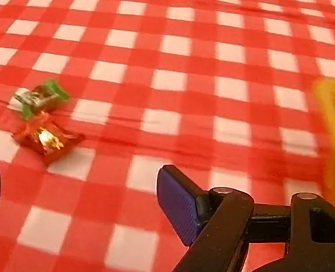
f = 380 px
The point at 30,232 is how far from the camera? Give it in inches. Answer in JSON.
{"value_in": 8.6}
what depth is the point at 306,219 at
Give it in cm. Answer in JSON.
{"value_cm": 8.6}
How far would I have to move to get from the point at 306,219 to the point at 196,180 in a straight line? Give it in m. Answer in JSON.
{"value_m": 0.173}
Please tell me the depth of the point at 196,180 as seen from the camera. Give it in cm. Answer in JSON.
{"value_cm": 25.8}
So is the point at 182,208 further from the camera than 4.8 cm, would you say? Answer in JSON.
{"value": true}
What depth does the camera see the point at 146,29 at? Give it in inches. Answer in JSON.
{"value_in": 15.0}
